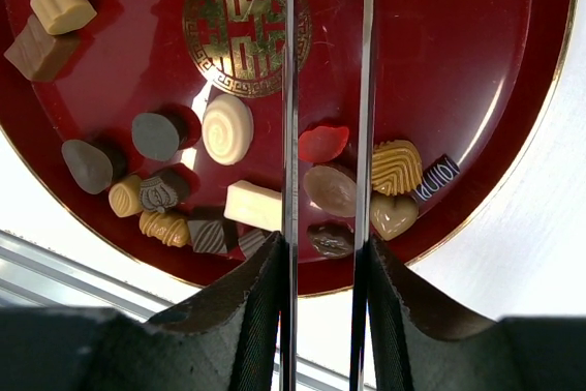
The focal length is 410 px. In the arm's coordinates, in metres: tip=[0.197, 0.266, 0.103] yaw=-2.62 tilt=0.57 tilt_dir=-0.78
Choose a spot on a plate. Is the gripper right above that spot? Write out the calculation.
Plate: at (471, 20)
Spot straight below the gripper: (348, 187)
Offset right in the picture ≈ 0.055 m
Offset up in the picture ≈ 0.082 m
Picture right, in the arm's axes = (cos(yaw), sin(yaw)) = (cos(-2.62), sin(-2.62)) = (-0.867, -0.498)
Picture up, in the arm's axes = (-sin(yaw), cos(yaw)) = (0.498, -0.867)
Move = offset right × picture right + offset up × picture up = 0.055 × (-0.867, -0.498) + 0.082 × (0.498, -0.867) = (-0.007, -0.098) m
Goal = tip + move = (0.197, 0.266) + (-0.007, -0.098) = (0.190, 0.168) m
Distance to move = √((-0.007)² + (-0.098)²) = 0.098 m
Lined up (within 0.02 m)? 0.098 ≥ 0.02, so no
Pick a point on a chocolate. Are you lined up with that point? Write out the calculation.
Chocolate: at (95, 164)
Spot straight below the gripper: (348, 187)
Offset right in the picture ≈ -0.147 m
Offset up in the picture ≈ 0.006 m
Picture right, in the arm's axes = (cos(yaw), sin(yaw)) = (cos(-2.62), sin(-2.62)) = (-0.867, -0.498)
Picture up, in the arm's axes = (-sin(yaw), cos(yaw)) = (0.498, -0.867)
Move = offset right × picture right + offset up × picture up = -0.147 × (-0.867, -0.498) + 0.006 × (0.498, -0.867) = (0.130, 0.068) m
Goal = tip + move = (0.197, 0.266) + (0.130, 0.068) = (0.327, 0.334) m
Distance to move = √(0.130² + 0.068²) = 0.147 m
Lined up (within 0.02 m)? 0.147 ≥ 0.02, so no
